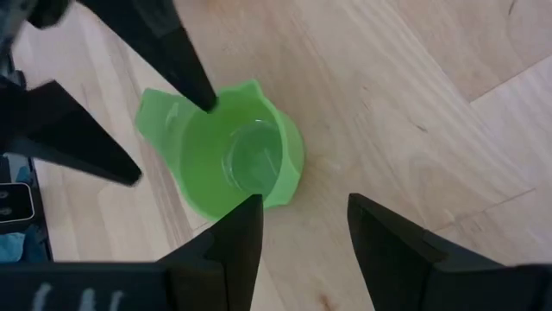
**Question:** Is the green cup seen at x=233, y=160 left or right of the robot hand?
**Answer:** Left.

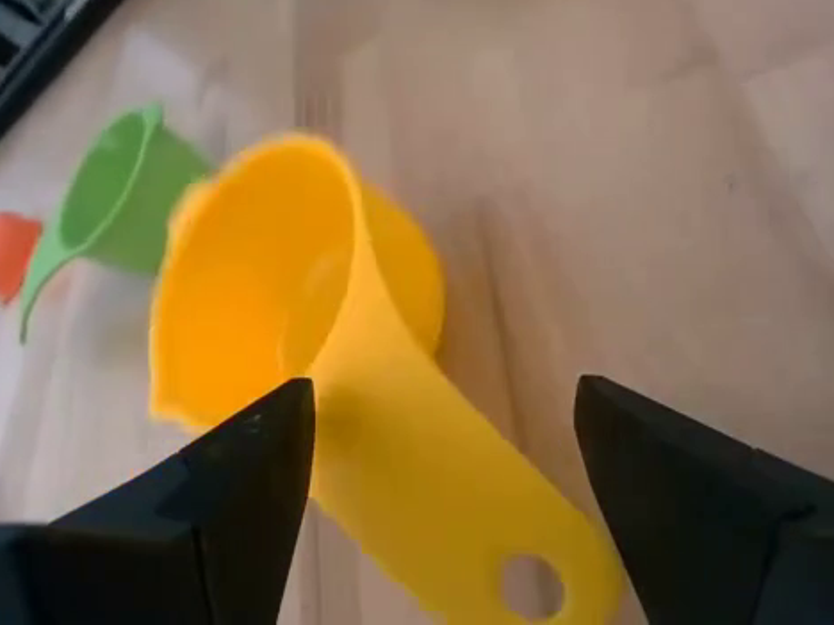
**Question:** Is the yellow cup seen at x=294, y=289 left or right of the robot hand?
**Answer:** Left.

